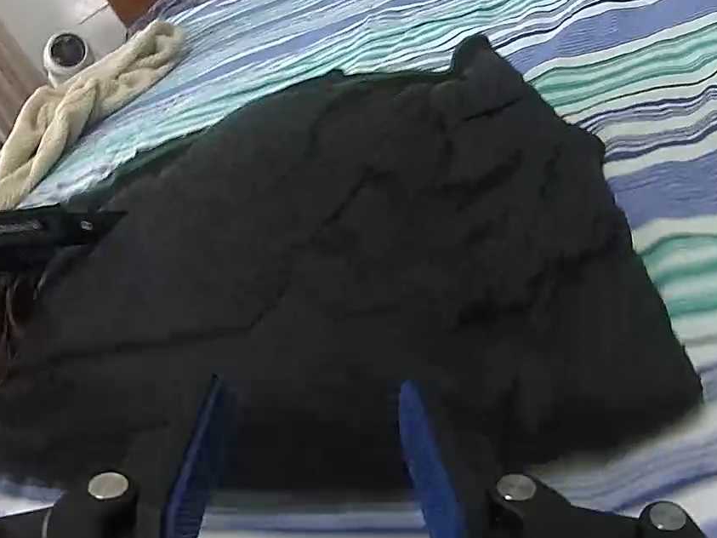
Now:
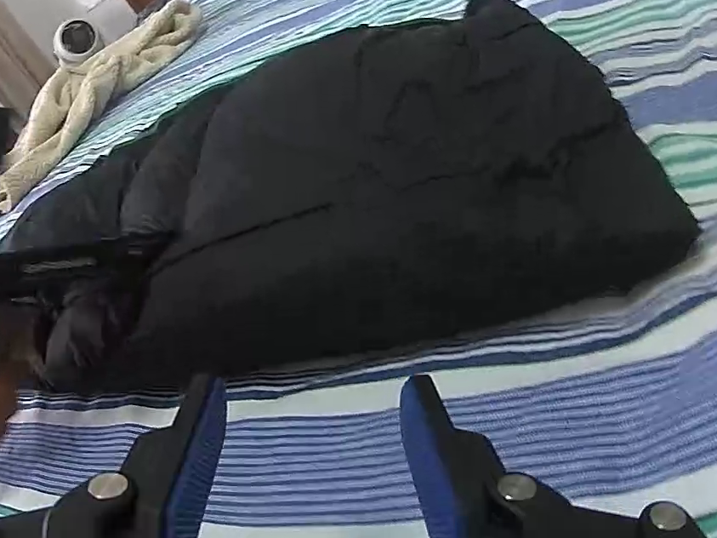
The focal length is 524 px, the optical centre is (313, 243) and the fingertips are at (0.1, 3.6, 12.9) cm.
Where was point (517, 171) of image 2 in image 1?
[487, 311]
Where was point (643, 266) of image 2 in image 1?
[631, 419]
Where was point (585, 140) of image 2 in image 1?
[573, 268]
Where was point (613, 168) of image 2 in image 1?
[605, 308]
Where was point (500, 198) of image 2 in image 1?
[466, 338]
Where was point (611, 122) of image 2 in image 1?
[607, 246]
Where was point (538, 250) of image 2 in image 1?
[505, 413]
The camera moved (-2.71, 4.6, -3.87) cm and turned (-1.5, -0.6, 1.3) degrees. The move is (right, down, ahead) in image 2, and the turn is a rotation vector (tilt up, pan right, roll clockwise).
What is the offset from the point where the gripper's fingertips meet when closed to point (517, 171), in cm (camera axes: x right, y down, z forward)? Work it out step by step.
In image 1: (487, 311)
Lens distortion: small
Corrected for the turn = (487, 311) rotated by (1.5, 0.6, -1.3) degrees = (494, 293)
Disparity in y = 293 - 171 = 122 px
Pixels from centre = 293 - 243 = 50 px
Depth = (focal length * move down - pixels from centre * move ahead) / disparity = (524 * 4.6 - 50 * (-3.87)) / 122 = (2410.4 - (-193.5)) / 122 = 2603.9 / 122 = 21.3 cm
Right of the camera ≈ 8.9 cm
Down from the camera ≈ -3.1 cm
From the fingertips = (right, down, depth) - fingertips = (8.9, -3.1, 21.3) - (0.1, 3.6, 12.9) = (8.8, -6.7, 8.4) cm
Is that point where the fingertips would close? no
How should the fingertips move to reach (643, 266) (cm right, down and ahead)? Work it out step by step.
In image 1: (631, 419)
Lens distortion: too large to triangulate
Depth ≈ 17.4 cm
Right of the camera ≈ 12.8 cm
Down from the camera ≈ 0.9 cm
From the fingertips = (right, down, depth) - fingertips = (12.8, 0.9, 17.4) - (0.1, 3.6, 12.9) = (12.7, -2.7, 4.5) cm
Is that point where the fingertips would close? no
